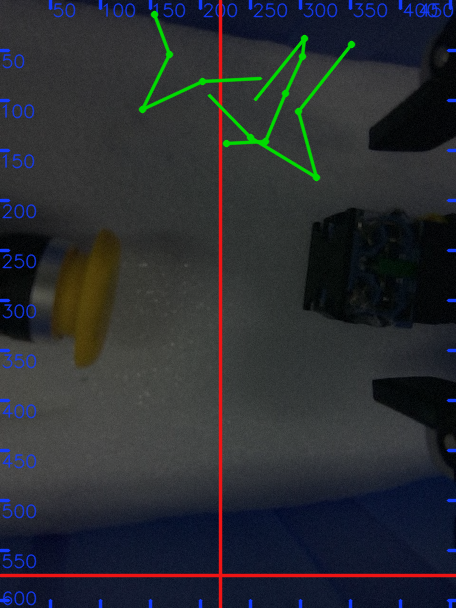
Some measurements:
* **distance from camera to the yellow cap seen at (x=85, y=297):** 13 centimetres
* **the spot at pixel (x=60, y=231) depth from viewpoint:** 16 centimetres
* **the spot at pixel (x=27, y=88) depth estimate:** 16 centimetres
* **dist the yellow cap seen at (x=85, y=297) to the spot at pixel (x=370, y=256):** 10 centimetres
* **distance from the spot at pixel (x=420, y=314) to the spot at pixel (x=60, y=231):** 14 centimetres
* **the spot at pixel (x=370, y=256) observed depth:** 16 centimetres
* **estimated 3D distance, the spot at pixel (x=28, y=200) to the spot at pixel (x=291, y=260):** 10 centimetres
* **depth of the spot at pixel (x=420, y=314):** 17 centimetres
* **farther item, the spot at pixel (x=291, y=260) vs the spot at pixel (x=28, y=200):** The spot at pixel (x=291, y=260)
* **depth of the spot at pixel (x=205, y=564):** 16 centimetres
